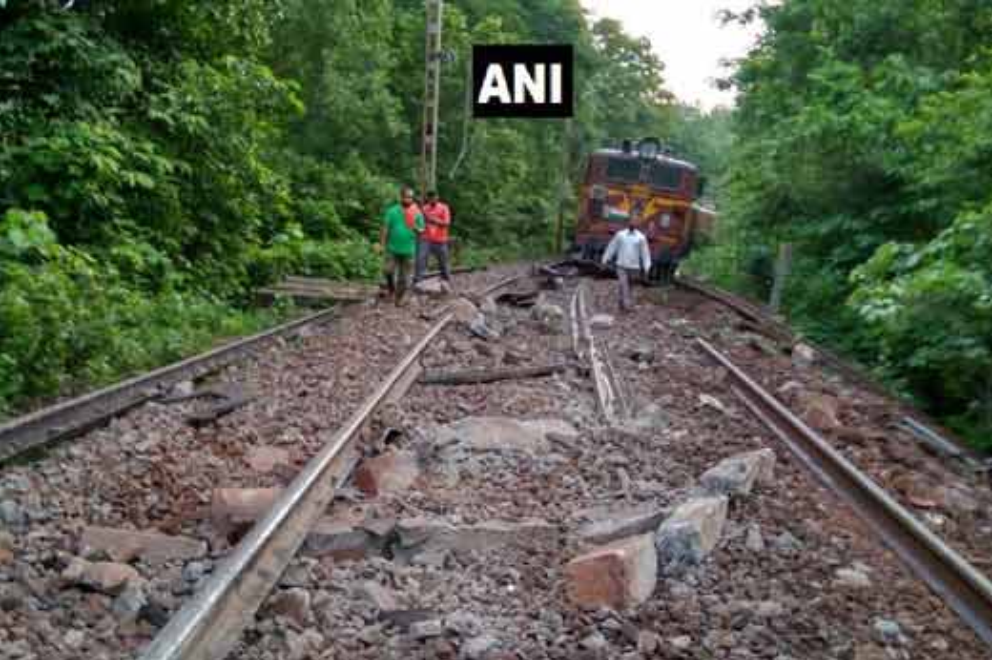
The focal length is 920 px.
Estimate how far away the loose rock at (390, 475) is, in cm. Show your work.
Opposite edges: (354, 485), (419, 462)
True size ≈ 38.4 cm
Size in pixels = √((419 − 354)² + (485 − 462)²) = 69 px
Depth = focal length × true size ÷ size in pixels = 920 × 38.4 ÷ 69 = 512.0 cm
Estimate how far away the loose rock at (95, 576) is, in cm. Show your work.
Opposite edges: (62, 570), (140, 580)
True size ≈ 31.7 cm
Size in pixels = √((140 − 62)² + (580 − 570)²) = 79 px
Depth = focal length × true size ÷ size in pixels = 920 × 31.7 ÷ 79 = 369.2 cm
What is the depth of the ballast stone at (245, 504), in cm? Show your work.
Opposite edges: (211, 496), (279, 495)
True size ≈ 32.5 cm
Size in pixels = √((279 − 211)² + (496 − 495)²) = 68 px
Depth = focal length × true size ÷ size in pixels = 920 × 32.5 ÷ 68 = 439.7 cm
